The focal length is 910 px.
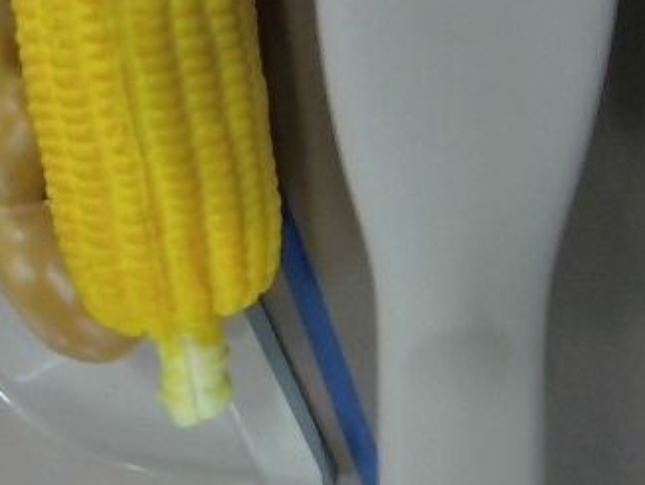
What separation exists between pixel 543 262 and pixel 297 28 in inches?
4.24

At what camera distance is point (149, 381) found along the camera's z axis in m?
0.300

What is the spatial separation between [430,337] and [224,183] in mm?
97

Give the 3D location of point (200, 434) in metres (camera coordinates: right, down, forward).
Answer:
(-0.038, 0.060, 0.298)

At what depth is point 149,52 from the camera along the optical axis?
193mm

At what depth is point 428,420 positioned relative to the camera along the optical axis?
0.122m

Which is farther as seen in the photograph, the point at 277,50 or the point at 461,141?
the point at 277,50

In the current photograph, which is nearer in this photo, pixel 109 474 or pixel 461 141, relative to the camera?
pixel 461 141

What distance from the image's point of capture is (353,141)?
11.8 centimetres

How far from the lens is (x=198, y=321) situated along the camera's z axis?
8.70 inches

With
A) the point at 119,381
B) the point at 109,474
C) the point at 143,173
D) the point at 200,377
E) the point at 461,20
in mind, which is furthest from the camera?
the point at 109,474

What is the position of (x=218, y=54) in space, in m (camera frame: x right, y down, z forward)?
(-0.023, -0.041, 0.199)

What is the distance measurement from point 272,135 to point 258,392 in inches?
3.25

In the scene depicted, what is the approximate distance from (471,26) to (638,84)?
0.240 feet

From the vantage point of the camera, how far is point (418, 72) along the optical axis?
111 millimetres

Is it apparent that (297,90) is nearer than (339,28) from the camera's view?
No

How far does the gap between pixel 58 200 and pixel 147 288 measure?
29 mm

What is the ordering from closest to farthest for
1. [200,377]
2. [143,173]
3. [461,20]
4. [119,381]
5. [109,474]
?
[461,20] < [143,173] < [200,377] < [119,381] < [109,474]

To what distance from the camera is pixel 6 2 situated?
0.815 feet

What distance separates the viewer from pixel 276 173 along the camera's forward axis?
22.2cm

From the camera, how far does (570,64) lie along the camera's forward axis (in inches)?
4.34

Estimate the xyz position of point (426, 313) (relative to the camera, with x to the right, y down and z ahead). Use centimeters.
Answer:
(1.4, 0.9, 12.1)

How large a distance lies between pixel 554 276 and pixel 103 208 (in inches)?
3.97
